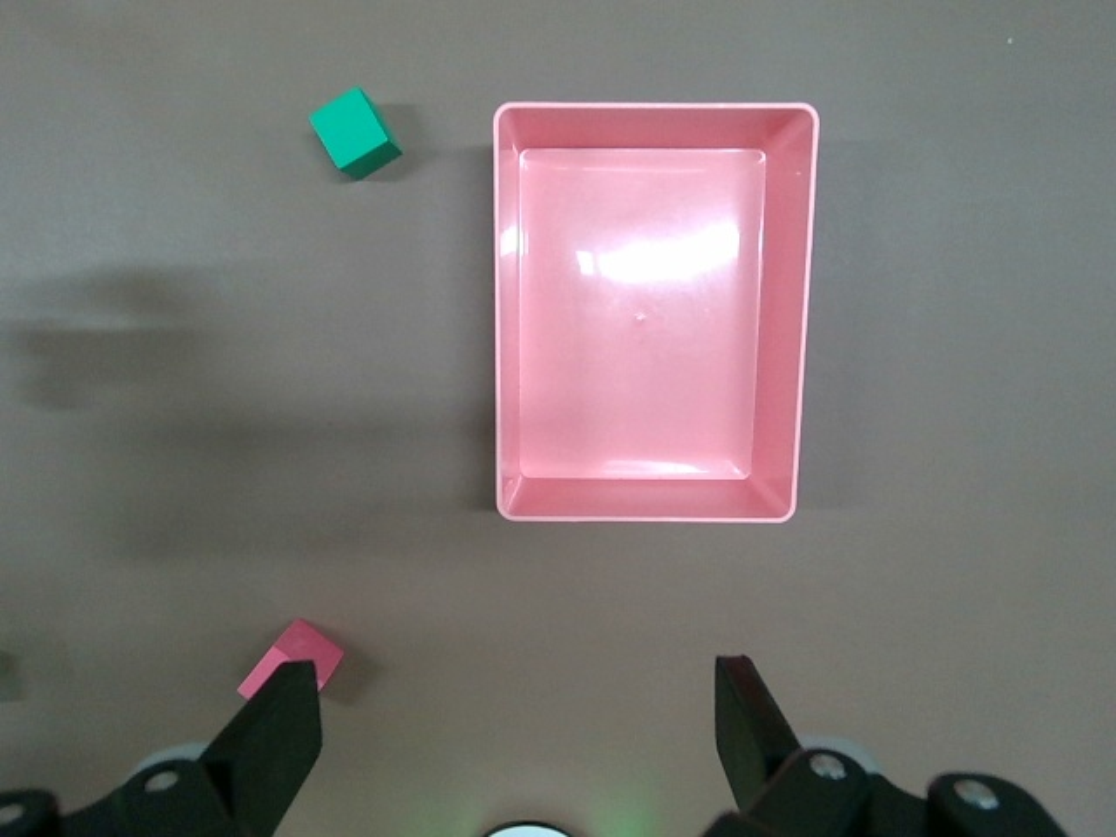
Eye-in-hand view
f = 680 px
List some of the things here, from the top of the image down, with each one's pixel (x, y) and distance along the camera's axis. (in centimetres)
1. green cube: [351, 129]; 54.6 cm
2. pink plastic tray: [653, 260]; 60.5 cm

